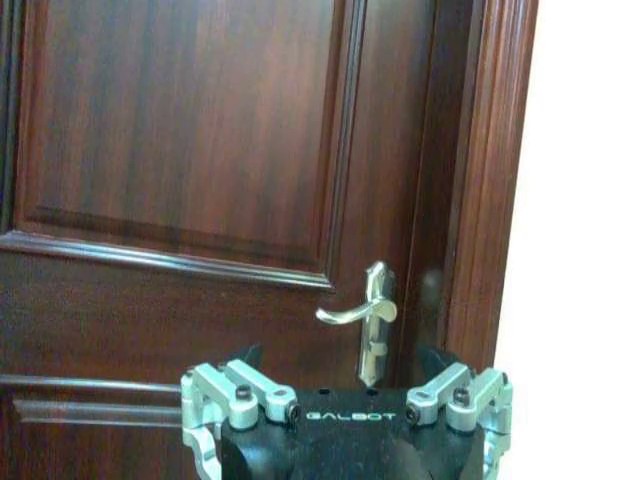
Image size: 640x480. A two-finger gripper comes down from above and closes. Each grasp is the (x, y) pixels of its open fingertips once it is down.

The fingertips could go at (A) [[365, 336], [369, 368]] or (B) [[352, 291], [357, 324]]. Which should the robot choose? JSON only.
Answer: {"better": "B", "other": "misses"}

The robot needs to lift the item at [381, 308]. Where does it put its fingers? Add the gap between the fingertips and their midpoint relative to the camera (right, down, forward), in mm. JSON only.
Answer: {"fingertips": [[350, 325], [351, 292]], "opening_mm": 36, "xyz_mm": [37, 74, 478]}

